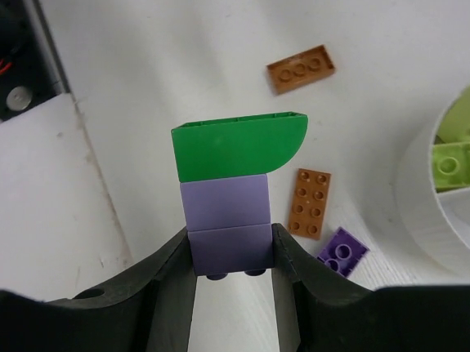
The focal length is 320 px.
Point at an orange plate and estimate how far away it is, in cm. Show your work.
Position in the image: (311, 65)
Opposite edges: (271, 80), (329, 58)
Apparent size = √((329 - 271)² + (80 - 58)²) = 62 px
True size ≈ 6.4 cm
Distance from the camera = focal length · true size / apparent size = 320 · 6.4 / 62 = 33.0 cm
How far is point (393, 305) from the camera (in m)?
0.033
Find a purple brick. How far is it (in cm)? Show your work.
Position in the image: (344, 251)
Opposite edges: (328, 242), (357, 263)
Apparent size = √((357 - 328)² + (263 - 242)²) = 36 px
True size ≈ 2.9 cm
Distance from the camera = focal length · true size / apparent size = 320 · 2.9 / 36 = 25.8 cm
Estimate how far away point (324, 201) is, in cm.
29.8
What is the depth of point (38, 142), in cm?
35.6
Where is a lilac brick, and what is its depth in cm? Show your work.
Position in the image: (233, 202)
Opposite edges: (184, 207), (268, 198)
Apparent size = √((268 - 184)² + (207 - 198)²) = 84 px
True size ≈ 3.1 cm
Distance from the camera = focal length · true size / apparent size = 320 · 3.1 / 84 = 11.8 cm
